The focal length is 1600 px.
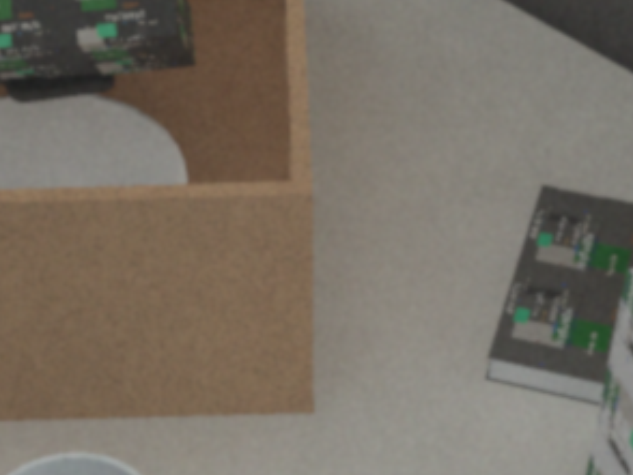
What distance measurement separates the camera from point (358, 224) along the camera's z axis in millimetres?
1013

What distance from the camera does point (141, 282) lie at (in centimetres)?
82.4

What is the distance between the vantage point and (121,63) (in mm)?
997

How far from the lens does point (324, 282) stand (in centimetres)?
97.7

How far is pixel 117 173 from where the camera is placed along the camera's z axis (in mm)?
1016

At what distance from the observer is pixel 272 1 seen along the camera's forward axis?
46.25 inches

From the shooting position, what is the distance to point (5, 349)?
0.857 meters

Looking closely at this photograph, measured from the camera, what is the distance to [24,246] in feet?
2.632
